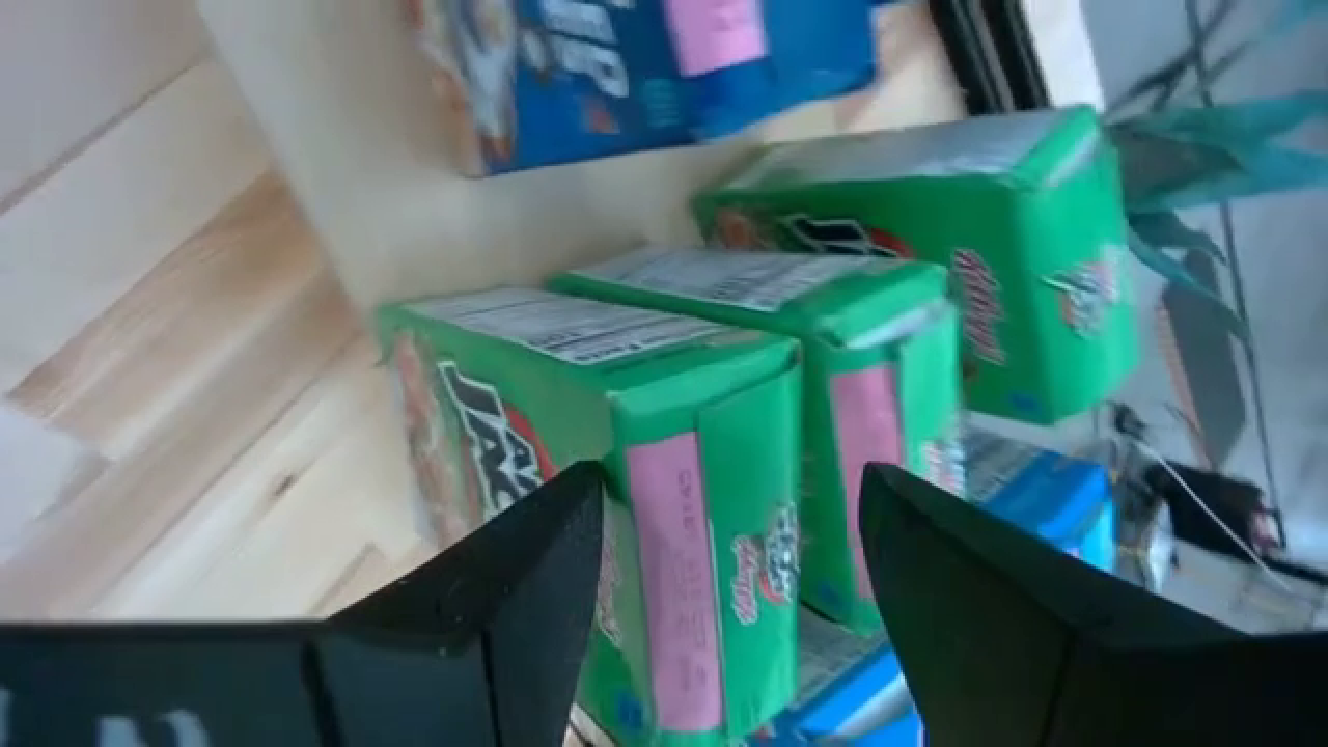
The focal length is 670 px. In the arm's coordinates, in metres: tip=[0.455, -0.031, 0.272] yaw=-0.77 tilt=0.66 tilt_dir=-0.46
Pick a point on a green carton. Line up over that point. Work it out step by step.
Green carton: at (625, 499)
Where the gripper would land: (713, 483)
Error right in the picture ≈ -0.015 m
Error up in the picture ≈ 0.000 m
Picture right, in the arm's axes = (cos(yaw), sin(yaw)) = (cos(-0.77), sin(-0.77)) = (0.718, -0.696)
Picture up, in the arm's axes = (-sin(yaw), cos(yaw)) = (0.696, 0.718)
Move = error right · picture right + error up · picture up = -0.015 · (0.718, -0.696) + 0.000 · (0.696, 0.718) = (-0.011, 0.010) m
Target = tip + move = (0.455, -0.031) + (-0.011, 0.010) = (0.444, -0.021) m
Distance to move = √((-0.011)² + 0.010²) = 0.015 m
Lined up to begin with (within 0.02 m)? 0.015 < 0.02, so yes
